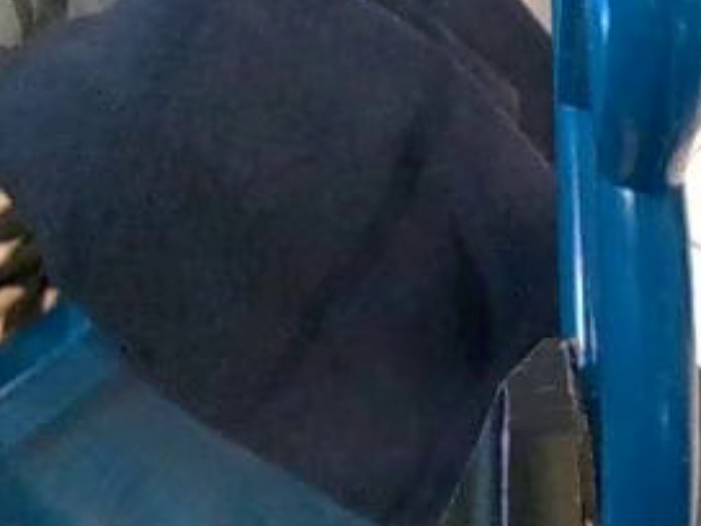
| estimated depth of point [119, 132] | 20.6 cm |
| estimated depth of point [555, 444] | 8.1 cm |
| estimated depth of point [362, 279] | 21.6 cm |
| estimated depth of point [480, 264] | 22.1 cm |
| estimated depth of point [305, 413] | 22.6 cm |
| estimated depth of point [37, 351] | 20.7 cm |
